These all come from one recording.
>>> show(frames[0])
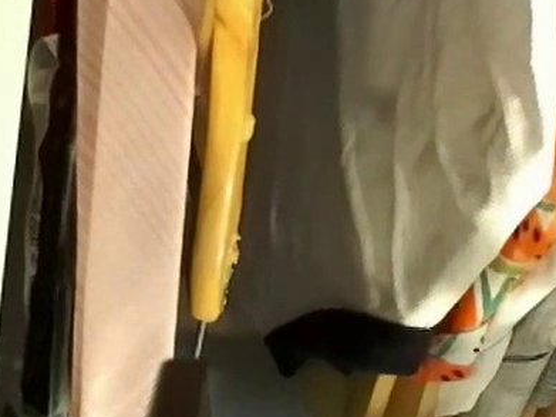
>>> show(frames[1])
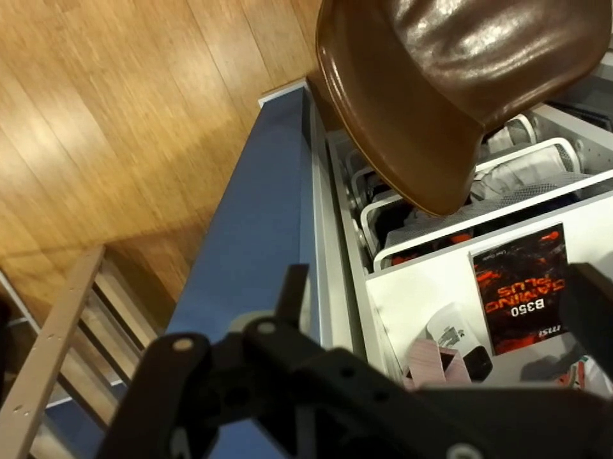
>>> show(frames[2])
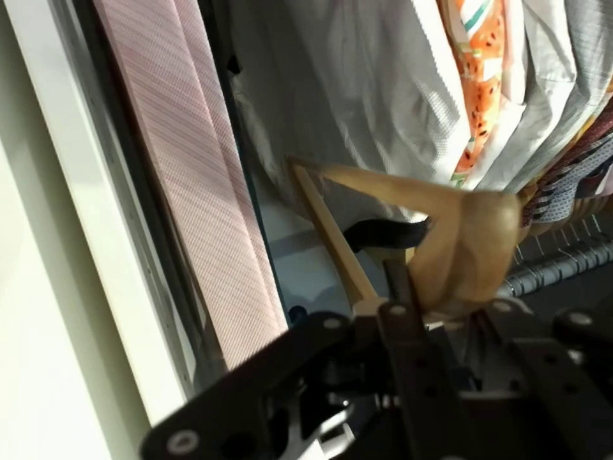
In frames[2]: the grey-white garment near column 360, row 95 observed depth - 0.469 meters
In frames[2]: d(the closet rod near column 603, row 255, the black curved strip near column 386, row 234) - 0.333 meters
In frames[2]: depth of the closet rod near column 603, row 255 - 0.622 meters
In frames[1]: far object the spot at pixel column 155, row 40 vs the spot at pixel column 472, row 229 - the spot at pixel column 155, row 40
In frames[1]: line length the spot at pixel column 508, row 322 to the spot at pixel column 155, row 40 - 1.139 meters
